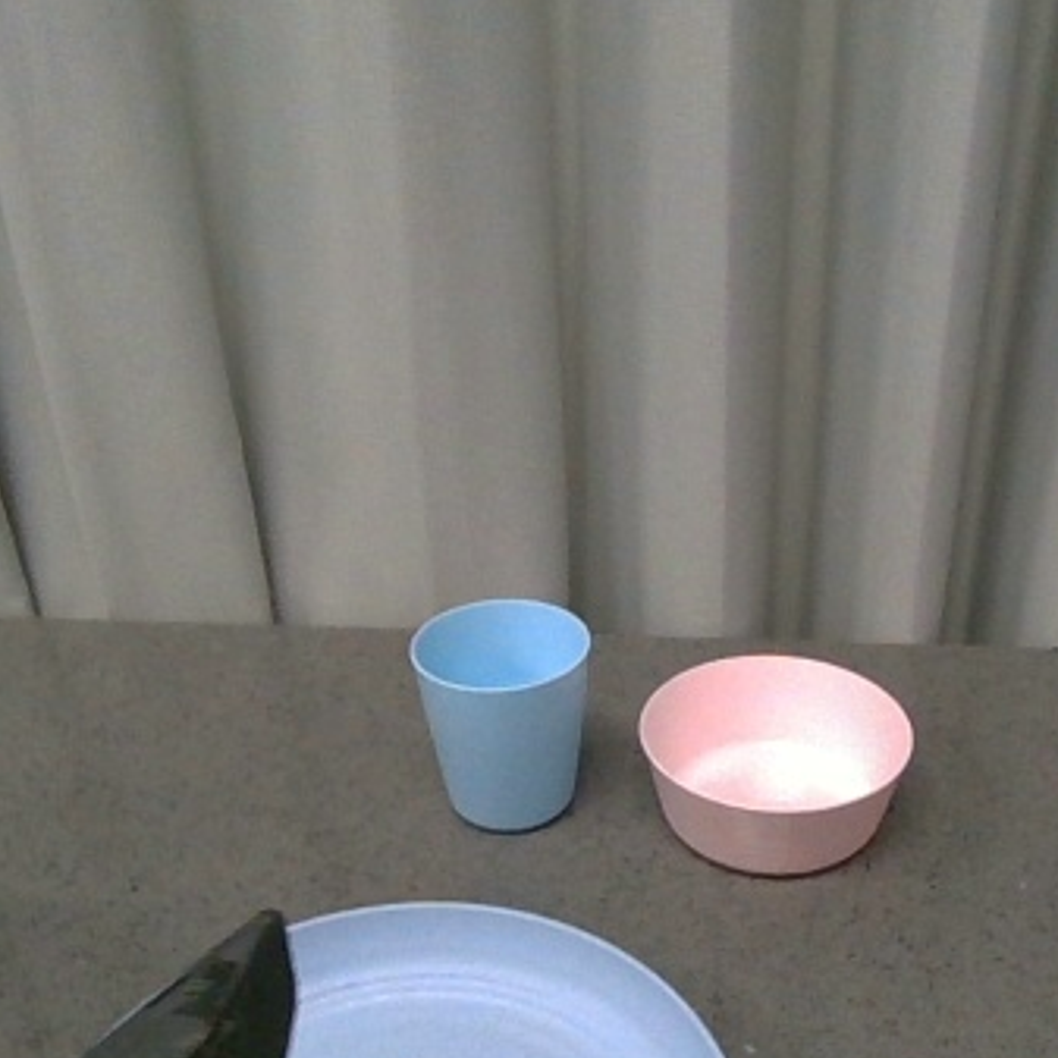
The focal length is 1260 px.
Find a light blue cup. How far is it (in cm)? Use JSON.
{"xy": [500, 663], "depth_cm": 58.7}
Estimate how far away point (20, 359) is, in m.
0.664
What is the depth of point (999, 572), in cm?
71.9
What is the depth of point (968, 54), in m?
0.567
